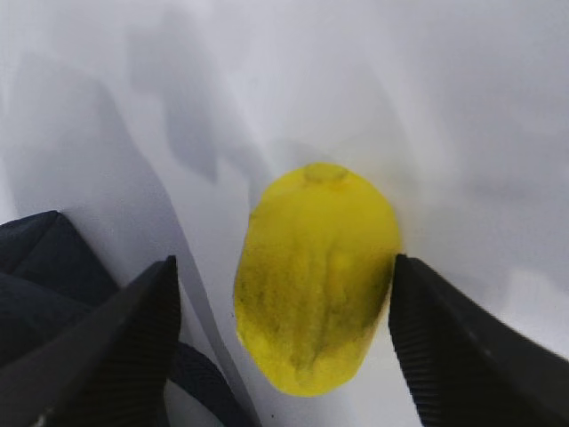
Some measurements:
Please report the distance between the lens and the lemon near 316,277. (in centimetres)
10.7 cm

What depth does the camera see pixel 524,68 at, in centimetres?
10.6 cm

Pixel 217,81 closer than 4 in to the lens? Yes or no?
no

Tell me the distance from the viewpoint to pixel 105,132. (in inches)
8.9 in

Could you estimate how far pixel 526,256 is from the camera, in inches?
4.5 in

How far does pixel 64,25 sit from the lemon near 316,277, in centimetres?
20.5 cm

